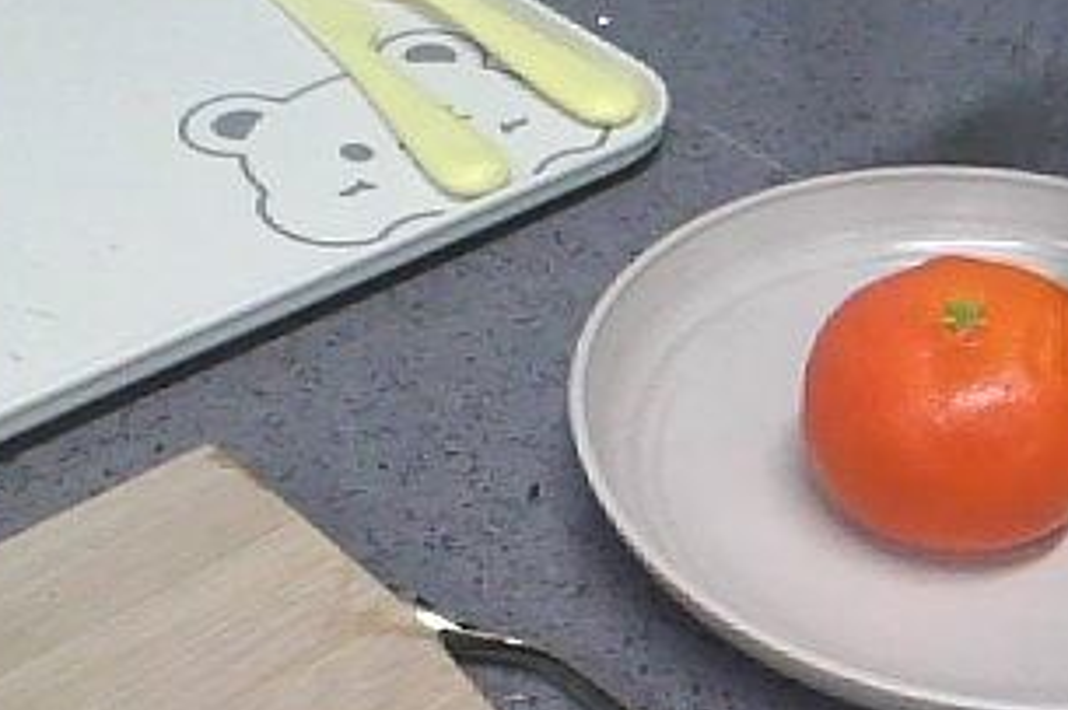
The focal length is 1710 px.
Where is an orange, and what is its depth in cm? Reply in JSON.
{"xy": [964, 372], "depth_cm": 36.9}
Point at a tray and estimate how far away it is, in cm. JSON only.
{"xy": [5, 148], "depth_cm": 49.6}
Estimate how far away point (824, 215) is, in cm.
46.9
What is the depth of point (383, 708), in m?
0.34
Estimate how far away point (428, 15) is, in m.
0.57
